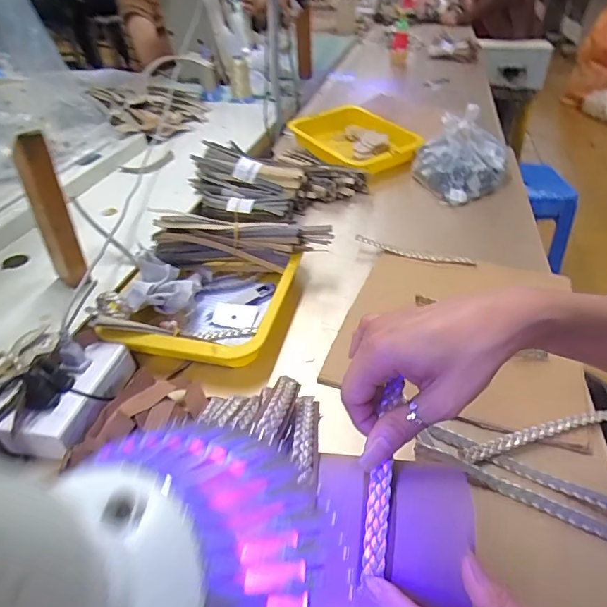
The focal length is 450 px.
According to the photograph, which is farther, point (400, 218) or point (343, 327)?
point (400, 218)

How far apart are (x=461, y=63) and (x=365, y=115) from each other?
0.811m

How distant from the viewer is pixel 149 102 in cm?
100.0

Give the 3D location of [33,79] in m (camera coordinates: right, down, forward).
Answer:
(-0.466, -0.387, 0.789)

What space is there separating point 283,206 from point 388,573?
0.560m

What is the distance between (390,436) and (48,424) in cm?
31.2

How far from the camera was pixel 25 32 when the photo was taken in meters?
0.740

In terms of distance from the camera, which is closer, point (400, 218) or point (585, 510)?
point (585, 510)

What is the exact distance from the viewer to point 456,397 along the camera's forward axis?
25.4 cm

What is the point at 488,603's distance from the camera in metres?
0.228

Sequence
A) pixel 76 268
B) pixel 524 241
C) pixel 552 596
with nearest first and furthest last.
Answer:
pixel 552 596
pixel 76 268
pixel 524 241

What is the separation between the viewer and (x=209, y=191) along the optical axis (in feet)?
2.416

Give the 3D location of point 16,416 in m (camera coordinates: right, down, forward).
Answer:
(-0.256, 0.101, 0.405)

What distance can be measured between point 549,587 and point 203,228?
50.8cm

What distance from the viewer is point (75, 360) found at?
447 millimetres

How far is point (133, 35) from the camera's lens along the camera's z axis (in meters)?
1.509

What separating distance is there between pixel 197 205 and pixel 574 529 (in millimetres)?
631

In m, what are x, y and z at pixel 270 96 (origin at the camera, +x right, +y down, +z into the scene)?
(-0.084, -0.533, 1.164)

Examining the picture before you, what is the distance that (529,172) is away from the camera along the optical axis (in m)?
1.384

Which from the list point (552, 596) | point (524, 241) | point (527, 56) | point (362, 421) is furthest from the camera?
point (527, 56)

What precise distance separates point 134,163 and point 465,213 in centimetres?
59.8

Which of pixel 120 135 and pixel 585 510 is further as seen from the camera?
pixel 120 135

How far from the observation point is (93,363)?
1.508 ft
